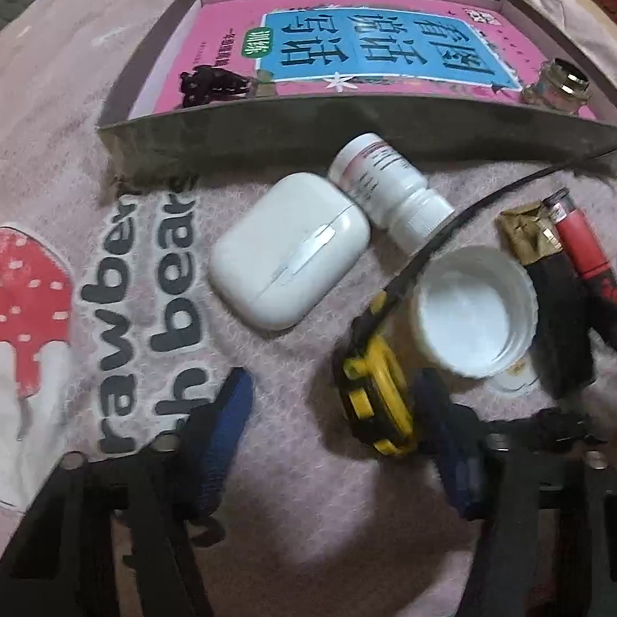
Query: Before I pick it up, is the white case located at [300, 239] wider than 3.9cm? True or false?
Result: true
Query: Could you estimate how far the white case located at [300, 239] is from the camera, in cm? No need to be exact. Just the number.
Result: 12
